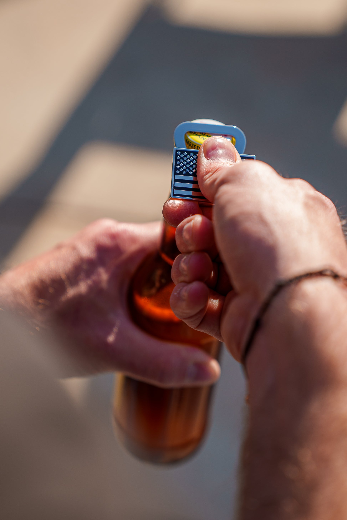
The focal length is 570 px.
Any idea how far the american flag emblem seen at [188, 174] is from the beer bottle seen at [152, 312]?
[A] 8.4in
[B] 2.7in
[C] 3.9in
[D] 5.7in
Answer: C
Compared to the point at [346, 389], how much farther from the lens is the beer bottle seen at [152, 312]?
[A] 4.2in
[B] 9.2in
Answer: A
Compute the depth difference, the point at [45, 297] minus the point at [338, 300].
[A] 5.2in
[B] 2.6in
Answer: A
